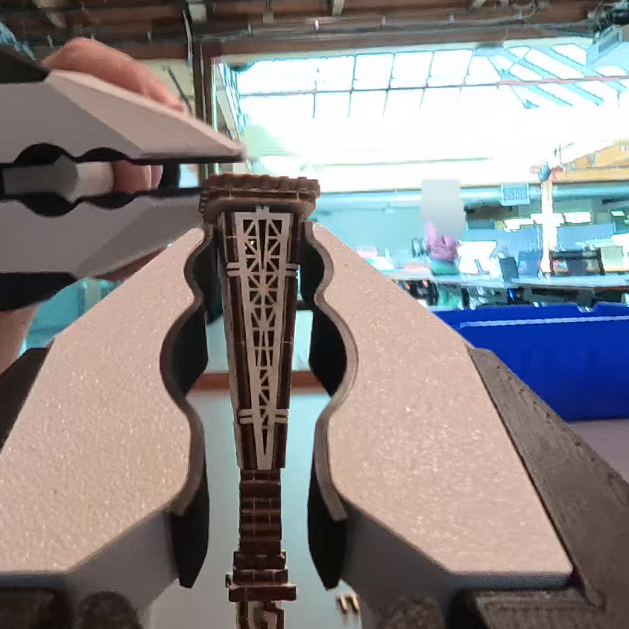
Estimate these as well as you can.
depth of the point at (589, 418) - 0.64 m
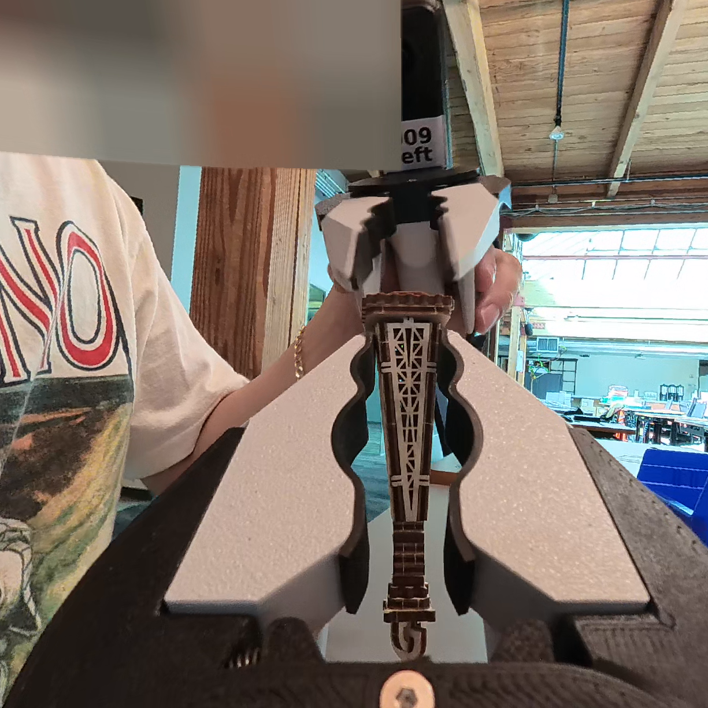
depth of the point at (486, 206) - 0.19 m
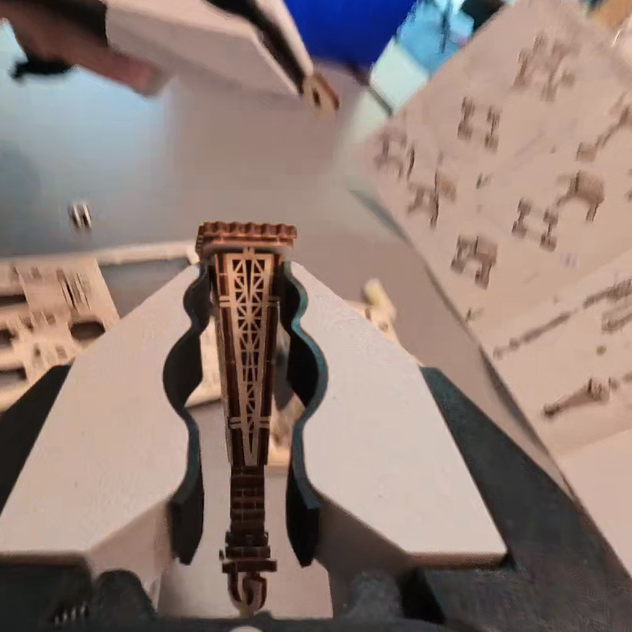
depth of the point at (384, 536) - 0.07 m
